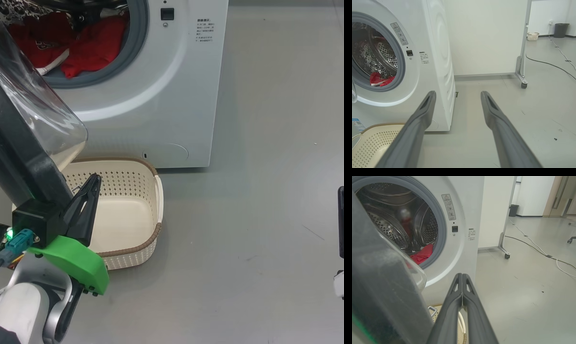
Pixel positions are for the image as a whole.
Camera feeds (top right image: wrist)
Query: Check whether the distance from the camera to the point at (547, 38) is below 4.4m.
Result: yes
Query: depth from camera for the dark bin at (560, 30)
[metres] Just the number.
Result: 2.39
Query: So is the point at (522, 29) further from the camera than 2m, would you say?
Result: no
